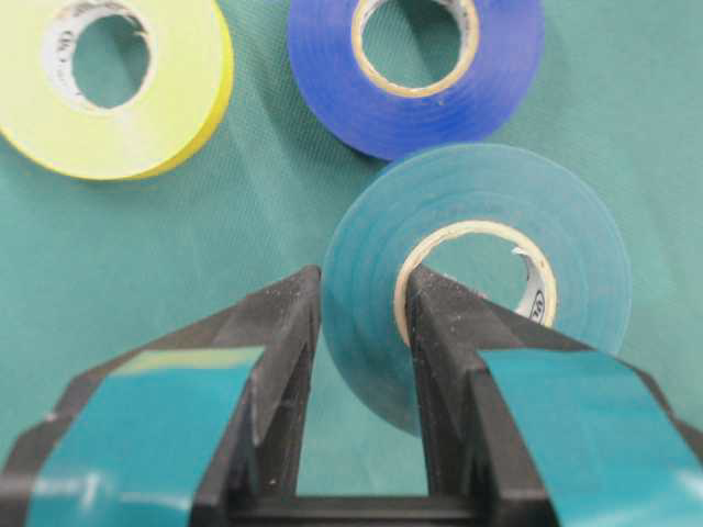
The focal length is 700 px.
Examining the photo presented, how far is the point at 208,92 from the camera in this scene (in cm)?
20.9

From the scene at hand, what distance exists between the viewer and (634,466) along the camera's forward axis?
0.07 m

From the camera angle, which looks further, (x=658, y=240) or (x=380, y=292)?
(x=658, y=240)

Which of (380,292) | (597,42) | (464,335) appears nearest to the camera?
(464,335)

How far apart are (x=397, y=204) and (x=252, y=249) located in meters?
0.09

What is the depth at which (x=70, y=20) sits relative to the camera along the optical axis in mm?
215

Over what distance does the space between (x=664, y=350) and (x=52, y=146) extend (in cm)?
20.6

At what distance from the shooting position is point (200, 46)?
208mm

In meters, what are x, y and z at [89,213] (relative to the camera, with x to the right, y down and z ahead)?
(-0.084, -0.015, 0.233)

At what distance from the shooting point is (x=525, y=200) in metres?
0.15

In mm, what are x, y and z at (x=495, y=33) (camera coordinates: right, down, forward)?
(46, -66, 206)

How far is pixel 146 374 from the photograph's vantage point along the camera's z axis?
88 mm

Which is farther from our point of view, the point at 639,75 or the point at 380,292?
the point at 639,75

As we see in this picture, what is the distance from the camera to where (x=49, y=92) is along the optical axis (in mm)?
210

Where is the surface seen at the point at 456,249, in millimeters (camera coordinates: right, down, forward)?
(38, -3, 231)

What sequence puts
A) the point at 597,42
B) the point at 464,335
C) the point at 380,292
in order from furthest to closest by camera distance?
the point at 597,42, the point at 380,292, the point at 464,335

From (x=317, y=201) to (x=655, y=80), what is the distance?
0.12m

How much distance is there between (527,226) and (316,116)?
0.283 feet

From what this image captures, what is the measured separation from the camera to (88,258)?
0.23 m

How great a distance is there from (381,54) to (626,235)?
99 millimetres

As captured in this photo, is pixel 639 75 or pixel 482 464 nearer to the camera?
pixel 482 464

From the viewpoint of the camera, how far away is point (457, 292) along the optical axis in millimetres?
137

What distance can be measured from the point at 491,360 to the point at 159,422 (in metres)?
0.04
